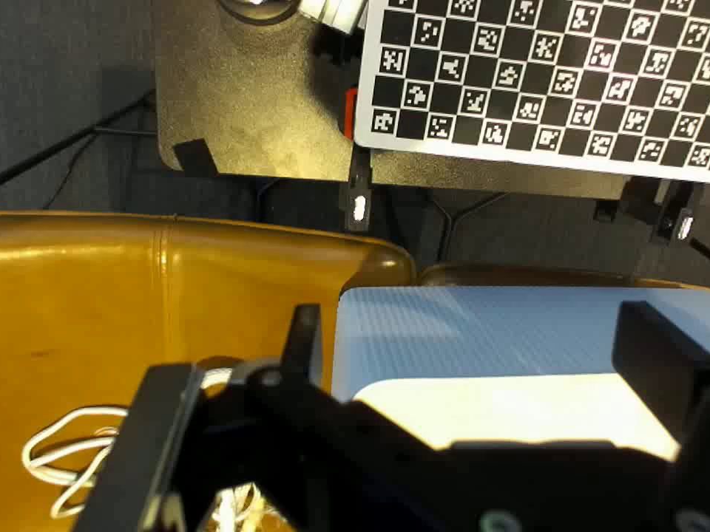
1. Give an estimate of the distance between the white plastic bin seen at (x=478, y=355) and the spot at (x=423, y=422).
5.6 centimetres
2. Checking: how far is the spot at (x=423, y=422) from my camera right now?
33.6 centimetres
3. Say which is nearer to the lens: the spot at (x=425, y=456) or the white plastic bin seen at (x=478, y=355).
the spot at (x=425, y=456)
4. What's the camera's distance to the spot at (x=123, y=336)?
50.3 centimetres
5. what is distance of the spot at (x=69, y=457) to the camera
54.3 centimetres
